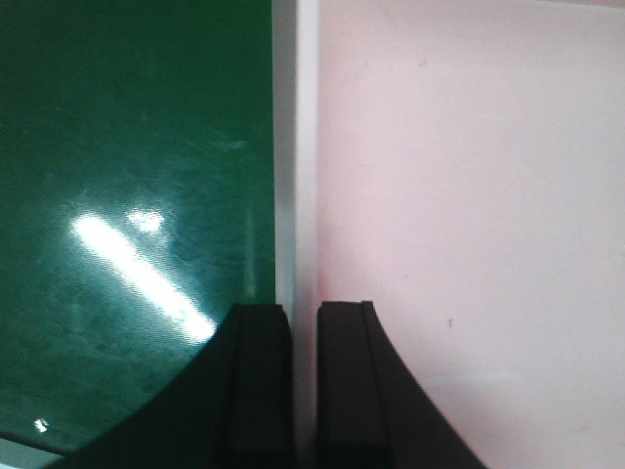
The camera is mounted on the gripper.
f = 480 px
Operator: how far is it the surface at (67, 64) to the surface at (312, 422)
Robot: About 30.3 centimetres, straight-line.
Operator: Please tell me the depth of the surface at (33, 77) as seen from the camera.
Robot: Roughly 31.0 centimetres.
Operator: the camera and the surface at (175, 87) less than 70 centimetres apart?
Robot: Yes.
